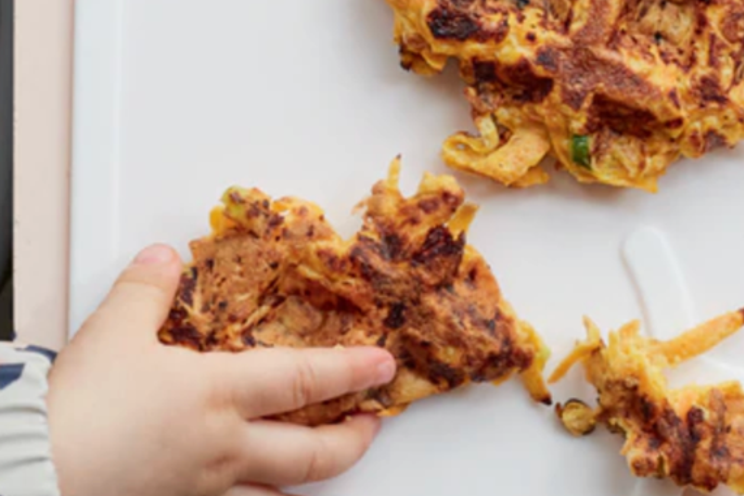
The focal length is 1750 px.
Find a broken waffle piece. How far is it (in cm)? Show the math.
Pixel: (357, 292)
Edge pixels: (189, 266), (537, 335)
Size in pixels = √((537 − 189)² + (335 − 266)²) = 355 px
Physical size ≈ 8.9 cm
Depth = focal length × physical size / size in pixels = 1750 × 8.9 / 355 = 43.9 cm
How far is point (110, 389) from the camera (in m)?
0.412
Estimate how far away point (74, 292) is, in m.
0.443
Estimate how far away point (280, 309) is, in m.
0.441
